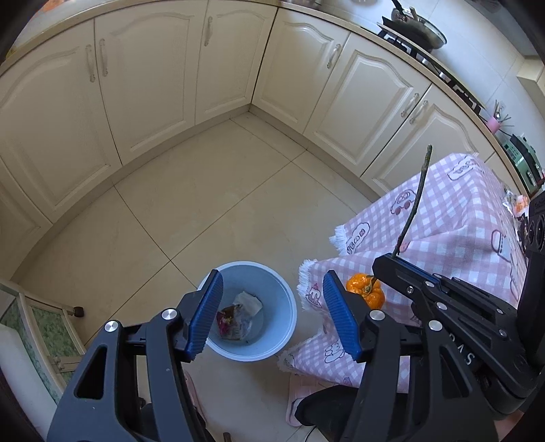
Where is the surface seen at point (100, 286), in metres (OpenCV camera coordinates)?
(-0.643, 0.243, 0.566)

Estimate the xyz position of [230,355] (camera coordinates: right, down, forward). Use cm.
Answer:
(-9.1, 29.5, 38.8)

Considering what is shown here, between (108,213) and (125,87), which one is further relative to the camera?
(108,213)

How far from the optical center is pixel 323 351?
1.321 feet

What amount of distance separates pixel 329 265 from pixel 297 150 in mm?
969

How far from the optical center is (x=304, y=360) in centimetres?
42.3

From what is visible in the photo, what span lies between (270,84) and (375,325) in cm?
128.0

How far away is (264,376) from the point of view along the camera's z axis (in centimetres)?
58.6

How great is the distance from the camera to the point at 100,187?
2.272ft

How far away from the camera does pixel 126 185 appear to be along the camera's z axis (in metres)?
0.790

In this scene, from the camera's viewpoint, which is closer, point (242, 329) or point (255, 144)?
point (242, 329)

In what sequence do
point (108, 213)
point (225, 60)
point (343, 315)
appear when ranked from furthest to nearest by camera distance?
point (225, 60) → point (108, 213) → point (343, 315)

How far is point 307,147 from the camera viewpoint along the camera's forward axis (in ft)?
3.906

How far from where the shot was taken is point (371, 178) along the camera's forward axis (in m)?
1.043

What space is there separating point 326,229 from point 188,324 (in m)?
0.938

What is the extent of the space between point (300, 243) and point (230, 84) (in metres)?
0.897

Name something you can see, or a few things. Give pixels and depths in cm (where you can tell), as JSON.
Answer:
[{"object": "small orange pumpkin-like fruit", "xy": [366, 292]}, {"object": "crumpled purple wrapper", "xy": [229, 320], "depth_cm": 61.2}, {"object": "pink checked cloth", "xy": [450, 218], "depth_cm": 20.8}, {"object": "light blue bin", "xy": [277, 293], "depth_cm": 55.1}]

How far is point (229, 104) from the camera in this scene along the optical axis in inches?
42.19
